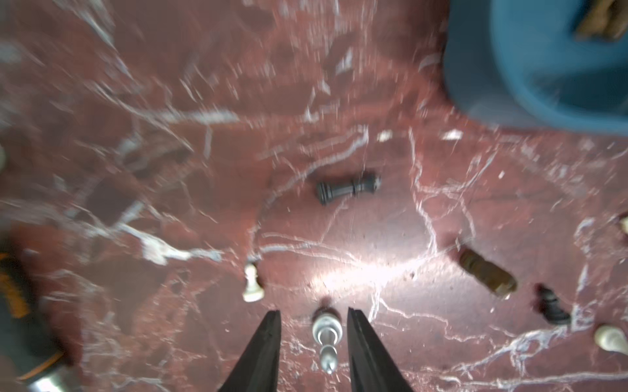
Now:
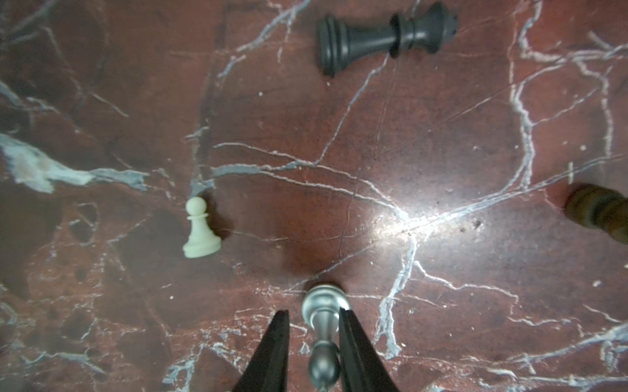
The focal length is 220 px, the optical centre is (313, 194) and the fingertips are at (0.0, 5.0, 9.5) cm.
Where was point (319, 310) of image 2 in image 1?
[323, 329]
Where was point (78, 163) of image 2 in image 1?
[183, 247]
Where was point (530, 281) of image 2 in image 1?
[452, 310]
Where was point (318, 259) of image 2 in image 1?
[321, 300]
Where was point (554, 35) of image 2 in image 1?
[431, 181]
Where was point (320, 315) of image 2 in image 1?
[324, 332]
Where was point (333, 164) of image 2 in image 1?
[328, 244]
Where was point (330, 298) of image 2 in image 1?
[330, 322]
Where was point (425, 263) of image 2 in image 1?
[386, 300]
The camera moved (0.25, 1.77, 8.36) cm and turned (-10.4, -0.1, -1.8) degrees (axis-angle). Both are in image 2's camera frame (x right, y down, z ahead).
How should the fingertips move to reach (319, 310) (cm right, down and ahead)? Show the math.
Same point in image 1: (323, 329)
Lens distortion: small, but non-square pixels can throw off triangulation
Depth ~ 10.7 cm
Right of the camera ~ 0.3 cm
Down from the camera ~ 5.3 cm
Offset = (right, down, depth) - fingertips = (0.3, 5.3, 10.7) - (0.0, 5.0, 9.5) = (0.3, 0.3, 1.2) cm
Between the fingers? maybe
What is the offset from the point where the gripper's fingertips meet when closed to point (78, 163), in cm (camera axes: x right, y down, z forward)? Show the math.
Same point in image 1: (183, 247)
Lens distortion: small
Corrected for the turn = (183, 247) rotated by (10.4, 0.1, 1.8) degrees = (186, 202)
Shift in x = 186 - 78 = 108 px
Pixels from centre = 186 - 313 = -127 px
Depth = (focal length * move right - pixels from centre * move ahead) / shift = (220 * 0.25 - (-127) * 8.36) / 108 = (55 - (-1061.72)) / 108 = 1116.72 / 108 = 10.3 cm
Right of the camera = (x - centre x) * depth / focal length = (78 - 313) * 10.3 / 220 = -11.0 cm
Down from the camera = (y - centre y) * depth / focal length = (163 - 194) * 10.3 / 220 = -1.5 cm
Offset = (right, down, depth) - fingertips = (-11.0, -1.5, 10.3) - (0.0, 5.0, 9.5) = (-11.0, -6.5, 0.8) cm
Between the fingers? no
